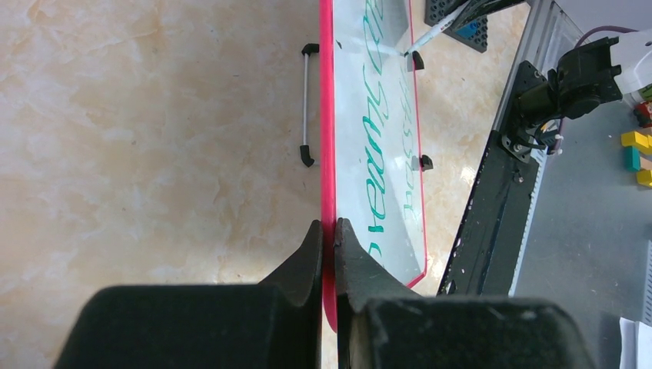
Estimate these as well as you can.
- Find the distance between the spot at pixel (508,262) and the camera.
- 50.4cm
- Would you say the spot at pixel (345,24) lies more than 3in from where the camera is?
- yes
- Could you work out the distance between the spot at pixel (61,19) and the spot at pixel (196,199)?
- 21.0cm
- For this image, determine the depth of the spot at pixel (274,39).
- 40.4cm
